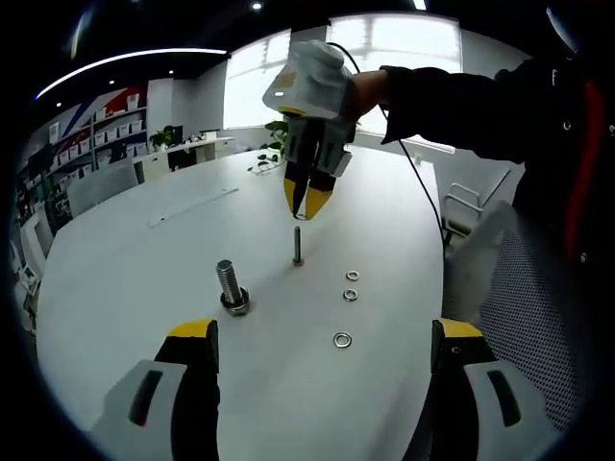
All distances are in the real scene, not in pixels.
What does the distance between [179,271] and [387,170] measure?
100.0cm

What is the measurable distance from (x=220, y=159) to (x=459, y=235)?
5.221 feet

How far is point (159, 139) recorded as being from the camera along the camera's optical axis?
7.294 feet

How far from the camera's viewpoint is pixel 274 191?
0.583 m

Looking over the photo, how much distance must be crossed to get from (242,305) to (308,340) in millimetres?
83

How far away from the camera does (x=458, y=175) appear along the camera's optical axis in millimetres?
1785

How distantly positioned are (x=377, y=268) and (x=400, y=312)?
0.089 metres

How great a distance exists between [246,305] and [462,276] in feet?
1.060

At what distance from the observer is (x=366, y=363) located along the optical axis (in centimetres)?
17.3

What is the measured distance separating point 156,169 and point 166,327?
2.823 meters

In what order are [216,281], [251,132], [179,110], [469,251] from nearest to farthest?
[216,281]
[469,251]
[251,132]
[179,110]

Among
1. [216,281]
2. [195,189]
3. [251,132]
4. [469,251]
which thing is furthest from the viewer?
[251,132]

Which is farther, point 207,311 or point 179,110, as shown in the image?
point 179,110

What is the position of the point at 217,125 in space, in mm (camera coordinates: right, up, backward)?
(-2364, 2560, -3799)

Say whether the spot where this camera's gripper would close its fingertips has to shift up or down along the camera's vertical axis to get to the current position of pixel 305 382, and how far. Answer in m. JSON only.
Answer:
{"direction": "down", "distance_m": 0.078}

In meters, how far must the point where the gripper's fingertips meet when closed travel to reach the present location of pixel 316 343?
0.095

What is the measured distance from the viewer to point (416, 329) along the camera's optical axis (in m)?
0.207

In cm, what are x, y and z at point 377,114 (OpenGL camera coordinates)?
(73.6, 153.8, -219.2)

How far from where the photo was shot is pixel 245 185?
2.042ft

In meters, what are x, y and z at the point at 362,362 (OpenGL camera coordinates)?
(0.044, -0.129, -0.173)

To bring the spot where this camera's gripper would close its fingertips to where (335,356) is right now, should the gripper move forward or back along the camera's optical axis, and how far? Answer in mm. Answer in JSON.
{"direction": "forward", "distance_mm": 64}

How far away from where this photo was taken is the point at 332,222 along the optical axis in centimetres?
43.3

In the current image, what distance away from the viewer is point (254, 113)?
3.229m

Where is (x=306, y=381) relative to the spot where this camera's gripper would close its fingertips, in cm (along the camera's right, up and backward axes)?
(-1.6, -7.8, -3.8)

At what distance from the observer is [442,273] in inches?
11.85

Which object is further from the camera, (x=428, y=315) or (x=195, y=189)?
(x=195, y=189)

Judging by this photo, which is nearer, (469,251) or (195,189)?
(469,251)
